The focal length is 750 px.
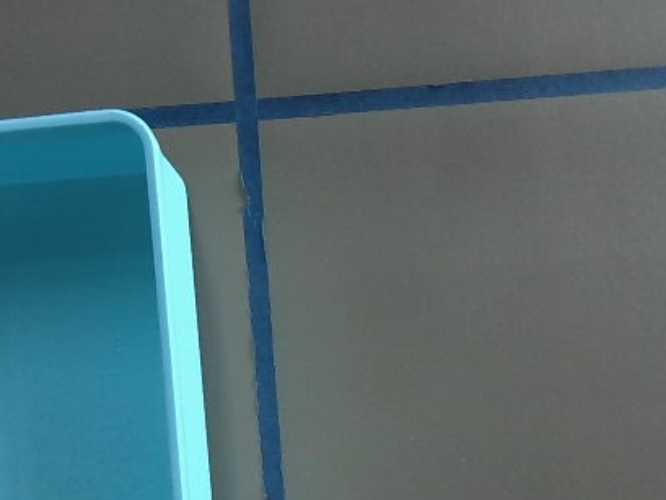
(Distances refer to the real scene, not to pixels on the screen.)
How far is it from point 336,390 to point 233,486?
0.224ft

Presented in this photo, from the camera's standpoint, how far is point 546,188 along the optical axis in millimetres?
357

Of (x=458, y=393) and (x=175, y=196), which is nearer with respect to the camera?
(x=175, y=196)

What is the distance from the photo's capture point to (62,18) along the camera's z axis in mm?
353

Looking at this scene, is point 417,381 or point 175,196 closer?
point 175,196

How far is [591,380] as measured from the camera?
0.359 meters

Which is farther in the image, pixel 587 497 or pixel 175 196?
pixel 587 497

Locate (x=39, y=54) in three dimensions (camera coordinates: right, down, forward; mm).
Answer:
(-138, -92, 354)

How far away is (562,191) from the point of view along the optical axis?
0.357 m

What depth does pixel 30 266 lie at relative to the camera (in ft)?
1.159

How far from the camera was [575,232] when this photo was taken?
0.357m

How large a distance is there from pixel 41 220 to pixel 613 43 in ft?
0.914

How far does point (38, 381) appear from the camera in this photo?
35.4cm

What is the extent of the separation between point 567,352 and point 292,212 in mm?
146

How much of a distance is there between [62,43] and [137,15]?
0.124 feet

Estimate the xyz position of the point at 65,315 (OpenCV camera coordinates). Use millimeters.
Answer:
(-127, 31, 354)

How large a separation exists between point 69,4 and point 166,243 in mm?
153

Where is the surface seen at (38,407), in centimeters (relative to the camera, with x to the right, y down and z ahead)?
(-14.2, 7.6, 35.4)

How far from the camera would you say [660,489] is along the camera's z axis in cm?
36.0

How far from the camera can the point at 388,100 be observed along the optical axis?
0.356 m

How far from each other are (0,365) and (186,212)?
11.8 centimetres
